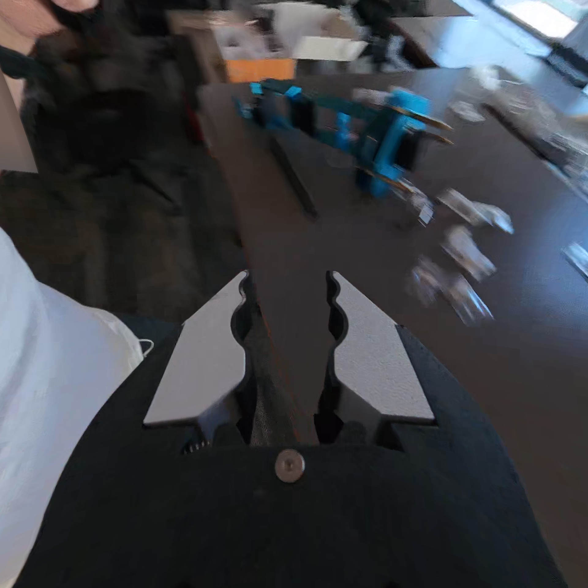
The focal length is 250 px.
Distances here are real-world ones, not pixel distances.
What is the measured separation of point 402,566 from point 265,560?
0.071ft

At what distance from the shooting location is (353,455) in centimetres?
5.2

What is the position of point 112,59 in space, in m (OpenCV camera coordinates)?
(-1.741, -2.251, 2.371)

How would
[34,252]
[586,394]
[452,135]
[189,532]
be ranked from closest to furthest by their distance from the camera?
1. [189,532]
2. [586,394]
3. [452,135]
4. [34,252]

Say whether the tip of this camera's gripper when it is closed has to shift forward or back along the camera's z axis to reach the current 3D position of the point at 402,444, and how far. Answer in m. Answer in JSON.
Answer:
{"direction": "back", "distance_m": 0.096}

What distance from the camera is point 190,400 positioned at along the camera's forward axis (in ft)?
0.219

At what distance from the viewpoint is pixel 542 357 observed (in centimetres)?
29.1

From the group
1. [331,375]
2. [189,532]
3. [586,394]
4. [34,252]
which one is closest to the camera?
[189,532]

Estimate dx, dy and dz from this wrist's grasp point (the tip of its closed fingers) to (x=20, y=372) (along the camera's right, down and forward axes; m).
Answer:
(-0.203, 0.072, 0.031)

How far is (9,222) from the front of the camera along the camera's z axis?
1.500 metres

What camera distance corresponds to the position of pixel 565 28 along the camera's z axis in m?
2.477

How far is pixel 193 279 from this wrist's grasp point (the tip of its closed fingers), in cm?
141.1

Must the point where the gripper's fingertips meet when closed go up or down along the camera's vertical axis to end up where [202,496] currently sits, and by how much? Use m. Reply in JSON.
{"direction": "down", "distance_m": 0.051}

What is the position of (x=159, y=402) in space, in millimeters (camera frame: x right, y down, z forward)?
(-36, 29, 66)

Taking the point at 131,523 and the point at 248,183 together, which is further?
the point at 248,183

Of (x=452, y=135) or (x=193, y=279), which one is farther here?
(x=193, y=279)

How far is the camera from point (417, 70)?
0.575 meters

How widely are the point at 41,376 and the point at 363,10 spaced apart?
3208 millimetres

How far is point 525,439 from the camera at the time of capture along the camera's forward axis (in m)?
0.251

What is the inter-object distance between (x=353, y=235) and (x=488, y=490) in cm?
32.4

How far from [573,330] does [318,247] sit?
33.8 centimetres

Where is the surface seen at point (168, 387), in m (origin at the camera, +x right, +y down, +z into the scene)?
(-0.036, 0.027, 0.070)

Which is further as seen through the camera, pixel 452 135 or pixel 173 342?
pixel 452 135

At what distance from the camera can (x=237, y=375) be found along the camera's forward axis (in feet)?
0.241

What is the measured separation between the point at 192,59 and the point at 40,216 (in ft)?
4.346

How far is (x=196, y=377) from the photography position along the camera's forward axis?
0.240 feet
